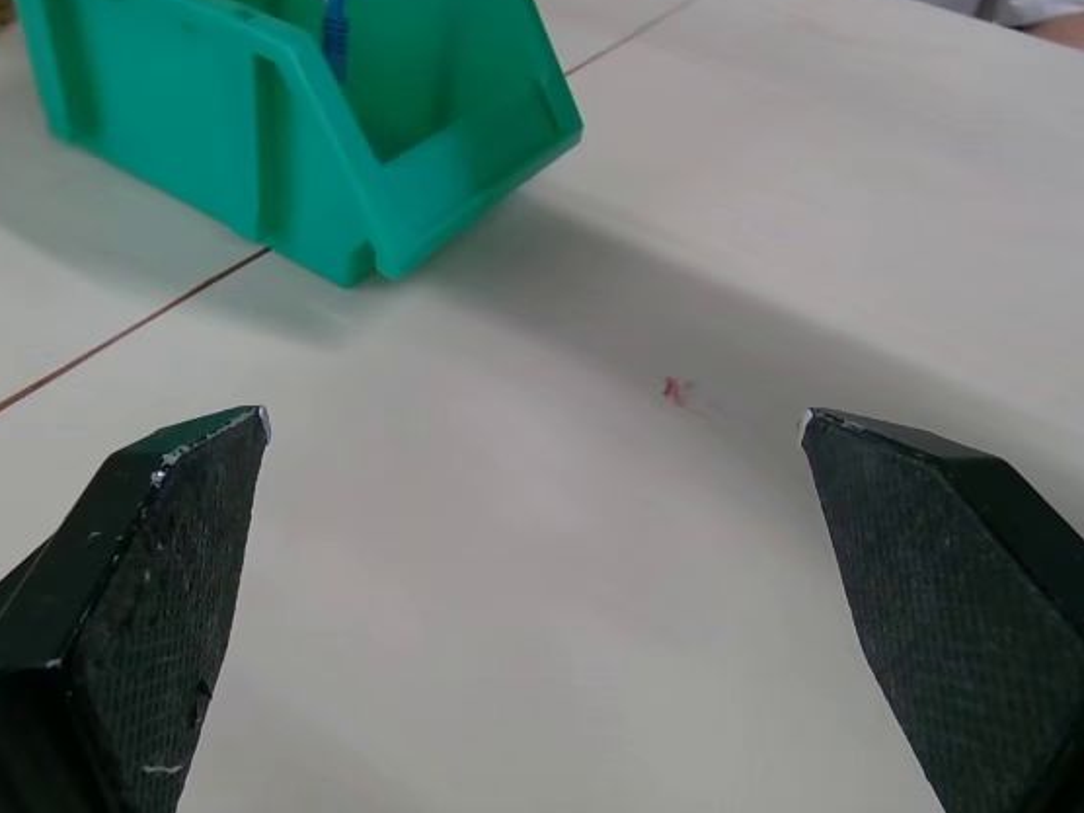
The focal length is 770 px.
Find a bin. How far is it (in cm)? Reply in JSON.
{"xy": [227, 104], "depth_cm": 21.3}
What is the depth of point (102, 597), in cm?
6.0
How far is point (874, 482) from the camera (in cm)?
8.5
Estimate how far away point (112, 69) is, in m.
0.24
